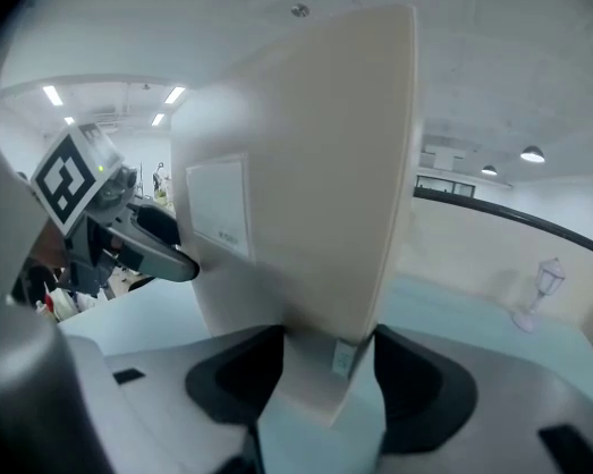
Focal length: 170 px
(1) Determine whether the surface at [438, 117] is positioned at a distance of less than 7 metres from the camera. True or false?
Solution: true
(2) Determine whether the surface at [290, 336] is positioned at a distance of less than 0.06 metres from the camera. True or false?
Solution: false
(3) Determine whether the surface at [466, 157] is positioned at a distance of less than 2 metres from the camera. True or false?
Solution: false
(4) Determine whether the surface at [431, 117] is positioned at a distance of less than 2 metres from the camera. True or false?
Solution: false
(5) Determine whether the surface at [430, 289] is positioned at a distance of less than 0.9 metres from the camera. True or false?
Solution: true
